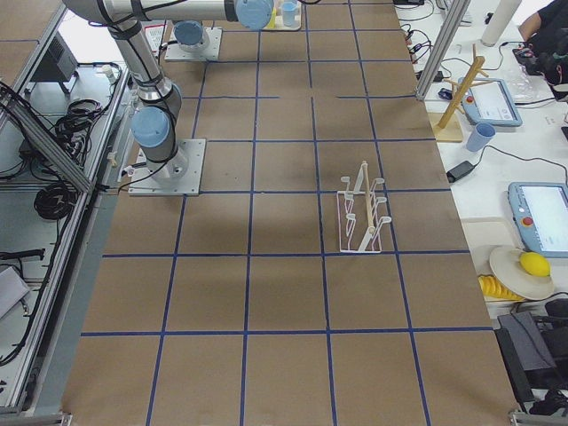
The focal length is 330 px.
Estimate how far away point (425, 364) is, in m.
0.900
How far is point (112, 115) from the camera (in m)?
2.278
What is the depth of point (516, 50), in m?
1.676
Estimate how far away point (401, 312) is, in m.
0.970
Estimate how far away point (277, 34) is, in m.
1.643
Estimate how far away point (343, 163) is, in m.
1.240
